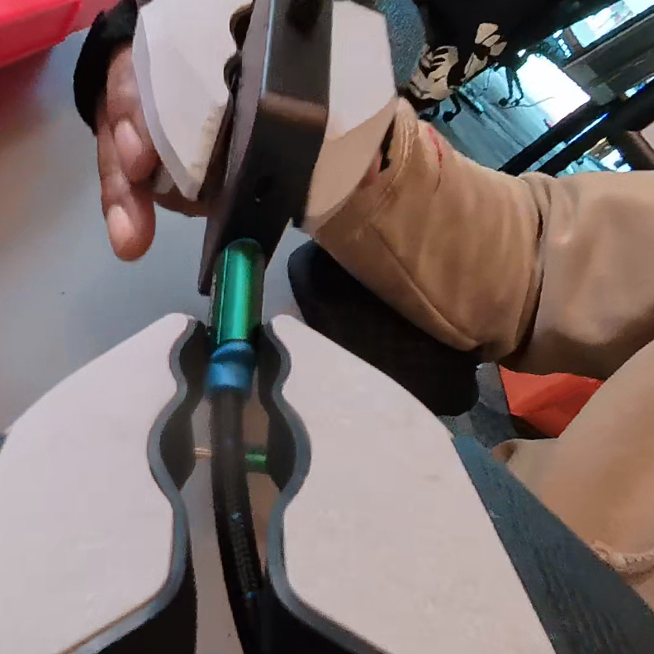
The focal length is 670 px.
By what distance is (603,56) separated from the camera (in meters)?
0.855

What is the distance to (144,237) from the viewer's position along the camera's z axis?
19.4 centimetres

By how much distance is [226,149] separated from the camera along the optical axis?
15.5cm

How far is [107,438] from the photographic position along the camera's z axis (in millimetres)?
89

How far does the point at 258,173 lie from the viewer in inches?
5.26

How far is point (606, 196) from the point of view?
446 mm

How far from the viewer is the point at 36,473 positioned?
8.1 cm

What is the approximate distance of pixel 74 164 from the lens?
323 mm

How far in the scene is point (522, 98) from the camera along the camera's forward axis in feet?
16.908
